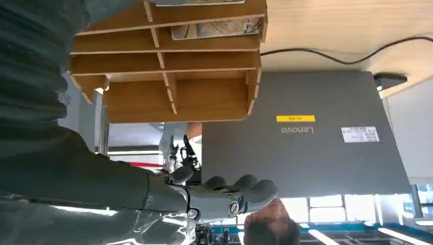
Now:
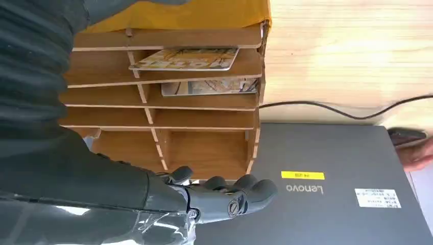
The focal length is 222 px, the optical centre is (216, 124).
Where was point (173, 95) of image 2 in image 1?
[183, 38]
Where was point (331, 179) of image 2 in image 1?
[321, 121]
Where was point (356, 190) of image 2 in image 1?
[342, 128]
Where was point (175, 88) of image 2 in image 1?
[185, 31]
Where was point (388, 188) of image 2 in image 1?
[369, 125]
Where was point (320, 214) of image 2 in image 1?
[311, 150]
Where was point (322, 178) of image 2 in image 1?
[313, 120]
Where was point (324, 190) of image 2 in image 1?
[314, 130]
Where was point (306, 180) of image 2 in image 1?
[299, 123]
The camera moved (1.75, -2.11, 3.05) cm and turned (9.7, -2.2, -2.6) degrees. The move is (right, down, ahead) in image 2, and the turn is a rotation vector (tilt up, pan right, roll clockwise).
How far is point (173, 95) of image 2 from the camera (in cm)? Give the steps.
Same point in image 1: (183, 38)
Lens distortion: small
Corrected for the turn = (183, 38) rotated by (-9.7, 2.2, 2.6) degrees = (196, 78)
Shift in x = 196 - 173 = 23 px
Pixels from centre = 196 - 216 = -20 px
Depth = (focal length * move right - pixels from centre * move ahead) / shift = (222 * 1.75 - (-20) * 3.05) / 23 = (388.5 - (-61)) / 23 = 449.5 / 23 = 19.5 cm
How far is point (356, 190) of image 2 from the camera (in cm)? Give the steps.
Same point in image 1: (342, 128)
Lens distortion: small
Corrected for the turn = (342, 128) rotated by (-9.7, 2.2, 2.6) degrees = (355, 173)
Shift in y = 173 - 190 = -17 px
Pixels from centre = 173 - 124 = 49 px
Depth = (focal length * move down - pixels from centre * move ahead) / shift = (222 * (-2.11) - 49 * 3.05) / (-17) = (-468.42 - 149.45) / (-17) = -617.87 / (-17) = 36.3 cm
